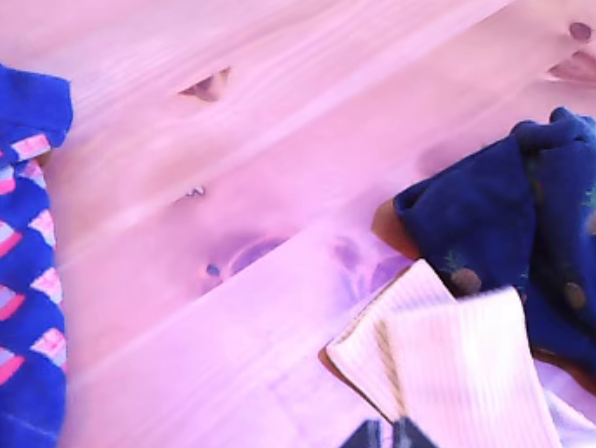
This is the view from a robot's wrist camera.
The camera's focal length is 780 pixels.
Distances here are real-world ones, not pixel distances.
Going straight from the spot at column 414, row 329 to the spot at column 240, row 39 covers 7.1 in.
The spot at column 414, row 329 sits 15.0 in from the camera.
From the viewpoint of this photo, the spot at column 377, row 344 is 14.9 in away.
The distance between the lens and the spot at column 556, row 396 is 15.6 in.
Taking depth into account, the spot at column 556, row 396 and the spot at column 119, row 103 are 10.5 in apart.
